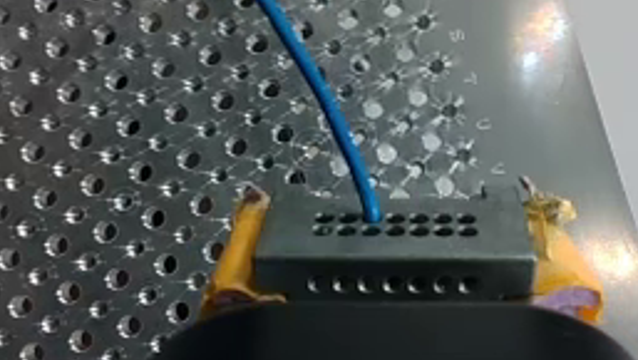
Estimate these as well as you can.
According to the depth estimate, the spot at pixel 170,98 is 12.9 inches from the camera.
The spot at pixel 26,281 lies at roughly 12.8 inches from the camera.
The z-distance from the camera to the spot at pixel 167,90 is 12.9 inches.
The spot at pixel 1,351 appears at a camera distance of 12.7 inches.
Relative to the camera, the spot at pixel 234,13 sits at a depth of 12.9 inches.
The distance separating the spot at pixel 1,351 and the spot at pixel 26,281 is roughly 1.2 inches.
